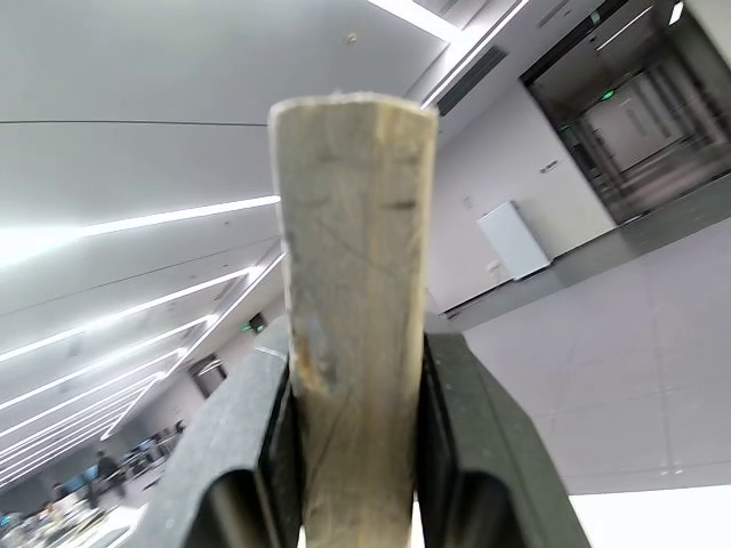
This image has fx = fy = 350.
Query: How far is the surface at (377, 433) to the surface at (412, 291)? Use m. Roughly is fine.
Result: about 0.03 m
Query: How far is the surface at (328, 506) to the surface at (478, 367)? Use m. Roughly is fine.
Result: about 0.04 m
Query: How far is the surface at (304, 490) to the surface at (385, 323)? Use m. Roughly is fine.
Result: about 0.04 m
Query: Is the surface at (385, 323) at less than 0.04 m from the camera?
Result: no
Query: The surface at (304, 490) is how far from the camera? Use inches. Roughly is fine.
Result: about 3 in
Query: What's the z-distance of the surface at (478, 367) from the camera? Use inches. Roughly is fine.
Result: about 3 in
